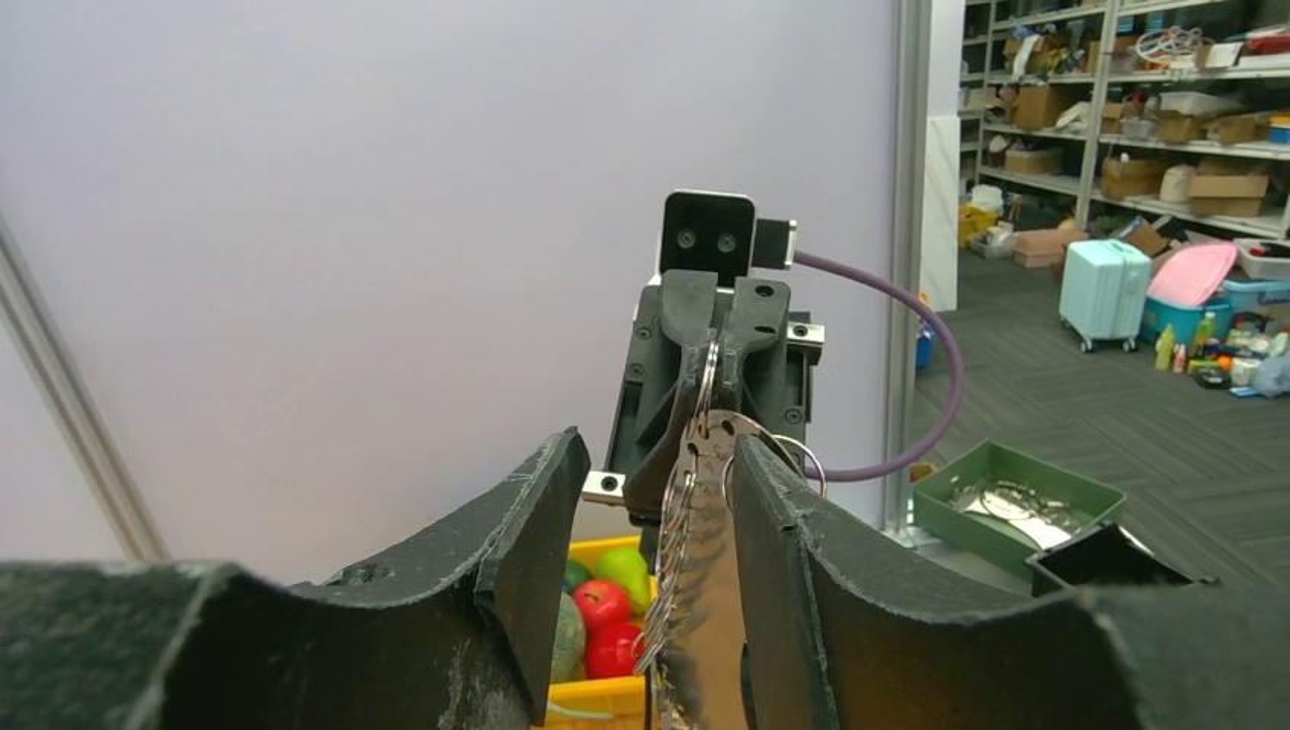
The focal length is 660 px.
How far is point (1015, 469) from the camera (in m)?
0.987
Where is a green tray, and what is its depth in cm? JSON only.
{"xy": [978, 533], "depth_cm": 86.3}
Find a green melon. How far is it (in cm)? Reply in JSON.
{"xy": [575, 630], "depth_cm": 71.0}
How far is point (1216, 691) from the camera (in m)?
0.031
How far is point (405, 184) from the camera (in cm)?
73.4
